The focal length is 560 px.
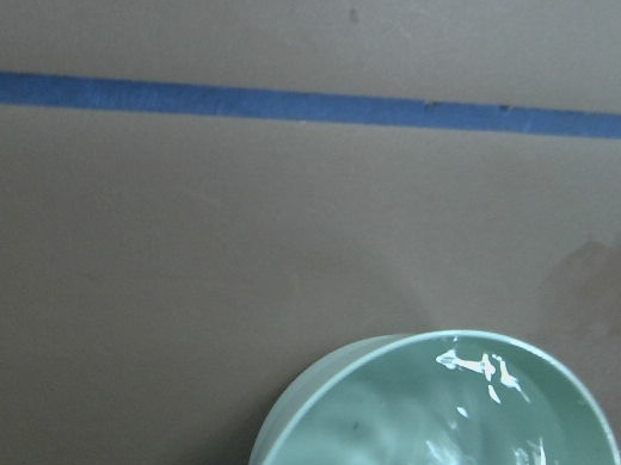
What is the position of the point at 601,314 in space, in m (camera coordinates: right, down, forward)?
(0.114, 0.032, 0.223)

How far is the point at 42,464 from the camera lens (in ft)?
0.557

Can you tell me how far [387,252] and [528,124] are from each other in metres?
0.074

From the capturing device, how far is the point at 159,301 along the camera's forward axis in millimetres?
177

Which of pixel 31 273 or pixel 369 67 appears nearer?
pixel 31 273

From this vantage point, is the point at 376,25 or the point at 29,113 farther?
the point at 376,25

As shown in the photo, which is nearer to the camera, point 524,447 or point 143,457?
point 143,457

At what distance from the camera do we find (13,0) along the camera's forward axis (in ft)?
0.531

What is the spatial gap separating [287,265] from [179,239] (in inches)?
1.45

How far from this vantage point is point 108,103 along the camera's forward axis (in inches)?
6.73

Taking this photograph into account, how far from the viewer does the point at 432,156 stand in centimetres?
20.1

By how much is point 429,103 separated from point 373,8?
39mm

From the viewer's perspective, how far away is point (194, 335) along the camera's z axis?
0.181 m

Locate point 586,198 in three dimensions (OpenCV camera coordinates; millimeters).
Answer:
(107, -13, 220)

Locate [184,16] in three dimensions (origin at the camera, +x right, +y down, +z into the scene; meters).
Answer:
(-0.041, -0.070, 0.176)

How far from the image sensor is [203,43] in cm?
17.8

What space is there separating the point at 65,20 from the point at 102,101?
2.7 centimetres

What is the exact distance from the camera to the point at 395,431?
7.59 inches

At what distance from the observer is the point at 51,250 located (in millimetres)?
168

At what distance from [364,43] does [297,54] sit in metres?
0.025

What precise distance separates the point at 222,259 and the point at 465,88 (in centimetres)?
10.7
